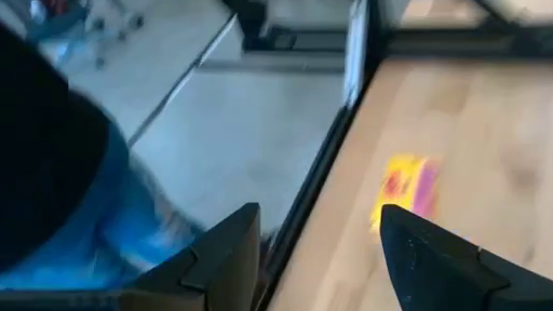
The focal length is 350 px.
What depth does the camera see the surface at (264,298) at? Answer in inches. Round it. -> 15 inches.
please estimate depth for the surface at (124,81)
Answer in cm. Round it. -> 275 centimeters.
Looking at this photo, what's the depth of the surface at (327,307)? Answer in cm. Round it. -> 36 centimeters.
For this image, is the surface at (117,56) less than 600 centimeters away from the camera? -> Yes.
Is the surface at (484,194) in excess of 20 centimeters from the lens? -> Yes.
